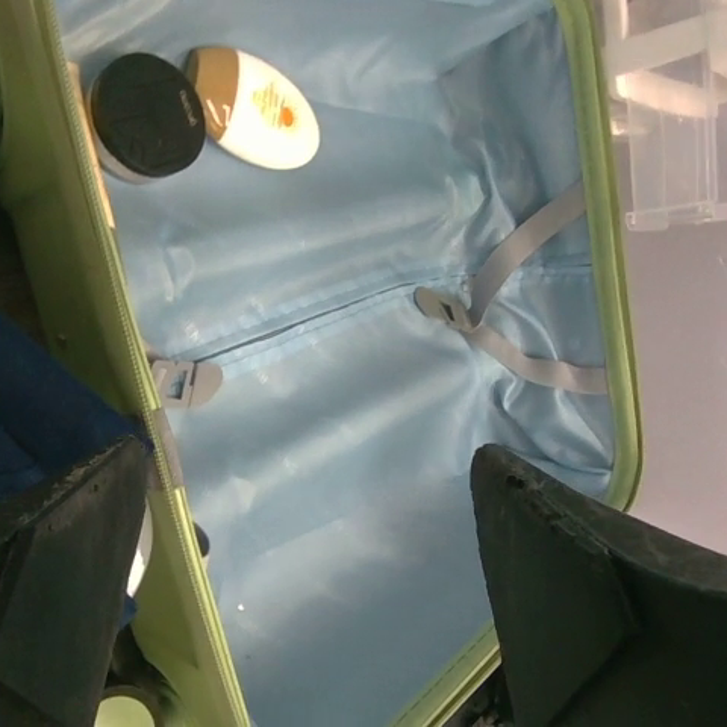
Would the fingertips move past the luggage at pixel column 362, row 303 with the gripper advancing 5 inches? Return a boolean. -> False
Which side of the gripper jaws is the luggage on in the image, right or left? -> Right
